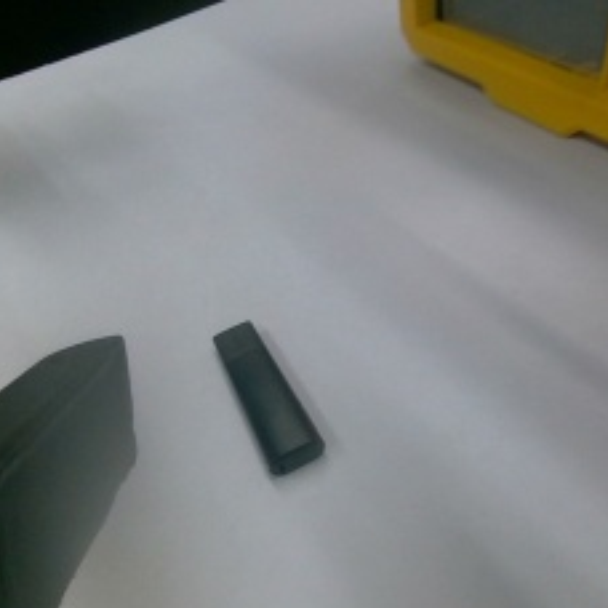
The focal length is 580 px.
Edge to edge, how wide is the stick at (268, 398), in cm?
1.7 centimeters
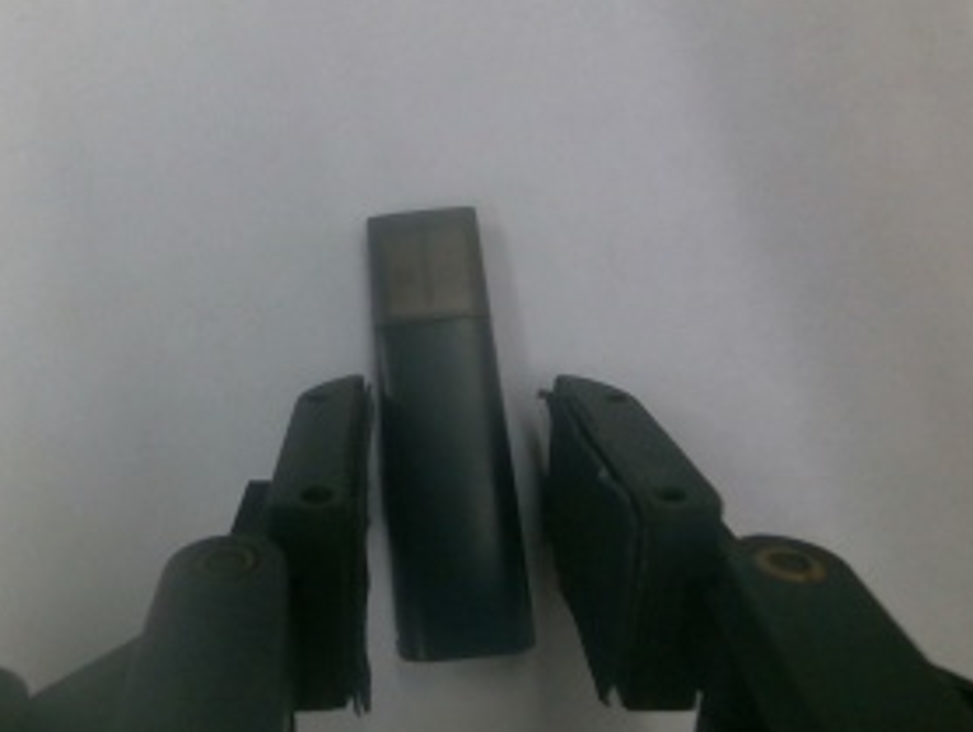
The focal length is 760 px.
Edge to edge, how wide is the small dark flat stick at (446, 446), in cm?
1.5 centimeters
